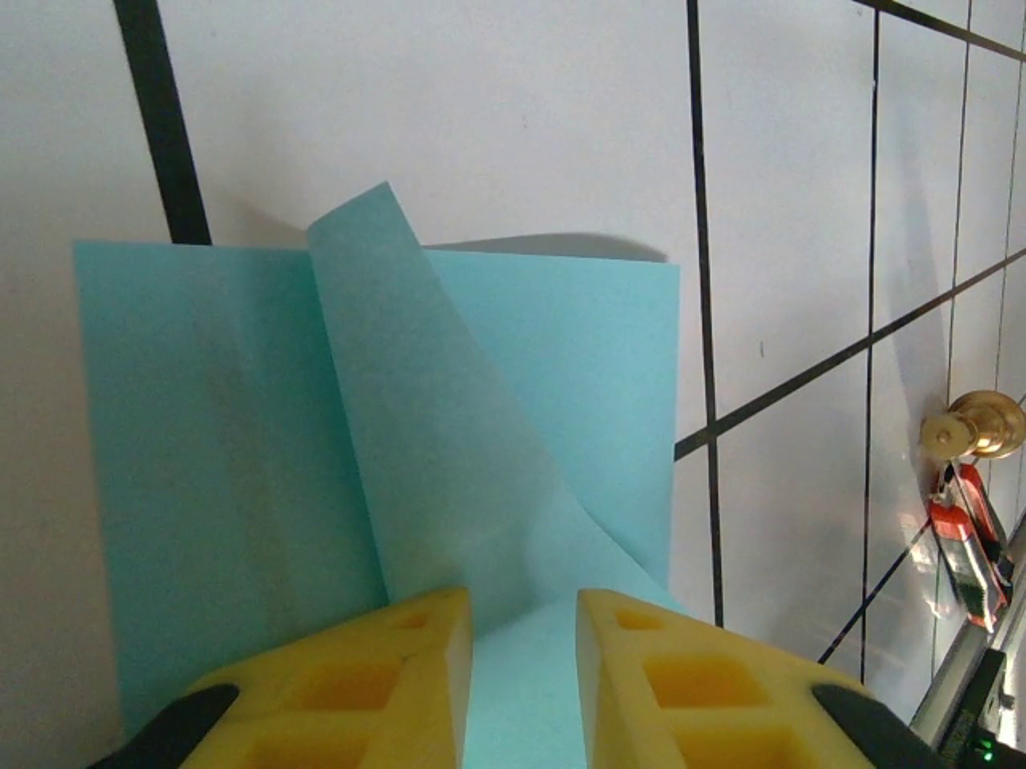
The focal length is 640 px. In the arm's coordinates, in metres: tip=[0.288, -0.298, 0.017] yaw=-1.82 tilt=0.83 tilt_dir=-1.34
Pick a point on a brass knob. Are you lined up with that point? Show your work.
Brass knob: pixel (985, 423)
Going straight down, the gripper lands at: (501, 610)
Error right in the picture ≈ 0.257 m
Error up in the picture ≈ 0.000 m
Picture right, in the arm's axes = (cos(yaw), sin(yaw)) = (cos(-1.82), sin(-1.82)) = (-0.247, -0.969)
Picture up, in the arm's axes = (-sin(yaw), cos(yaw)) = (0.969, -0.247)
Move = error right × picture right + error up × picture up = 0.257 × (-0.247, -0.969) + 0.000 × (0.969, -0.247) = (-0.063, -0.249) m
New position = tip + move = (0.288, -0.298) + (-0.063, -0.249) = (0.225, -0.547) m
Length of the move = √((-0.063)² + (-0.249)²) = 0.257 m
Lined up (within 0.02 m)? 0.257 ≥ 0.02, so no
